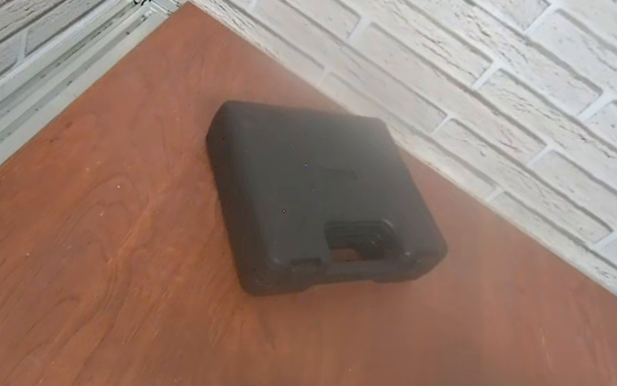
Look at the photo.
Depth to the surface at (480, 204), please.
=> About 740 mm.
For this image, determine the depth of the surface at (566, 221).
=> About 767 mm.
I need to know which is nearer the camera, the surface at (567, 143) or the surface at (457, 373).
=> The surface at (457, 373).
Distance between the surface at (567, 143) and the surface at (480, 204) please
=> About 137 mm.
